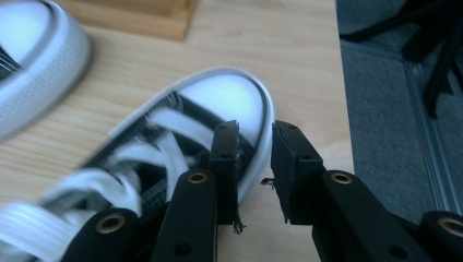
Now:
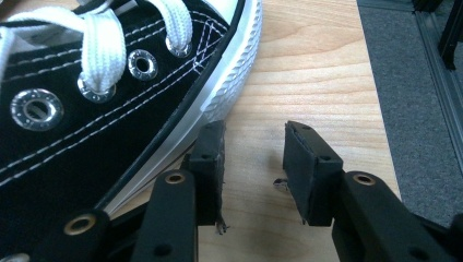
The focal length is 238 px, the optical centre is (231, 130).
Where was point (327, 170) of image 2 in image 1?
on the gripper
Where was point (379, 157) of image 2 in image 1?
hidden
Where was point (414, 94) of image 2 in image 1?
[399, 138]
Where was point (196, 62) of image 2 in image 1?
hidden
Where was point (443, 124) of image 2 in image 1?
[424, 169]
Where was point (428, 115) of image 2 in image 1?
[411, 159]
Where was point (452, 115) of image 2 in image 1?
[432, 161]
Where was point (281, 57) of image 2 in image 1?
hidden
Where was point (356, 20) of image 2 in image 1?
[345, 119]
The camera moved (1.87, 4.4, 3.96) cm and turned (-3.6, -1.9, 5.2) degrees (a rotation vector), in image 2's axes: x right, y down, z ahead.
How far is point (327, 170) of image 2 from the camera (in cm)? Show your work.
Same point in image 1: it moves with the camera, so can't triangulate
Estimated depth ≈ 7.0 cm
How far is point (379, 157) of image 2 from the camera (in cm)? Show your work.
Same point in image 1: hidden, so can't triangulate
Estimated depth ≈ 11.8 cm
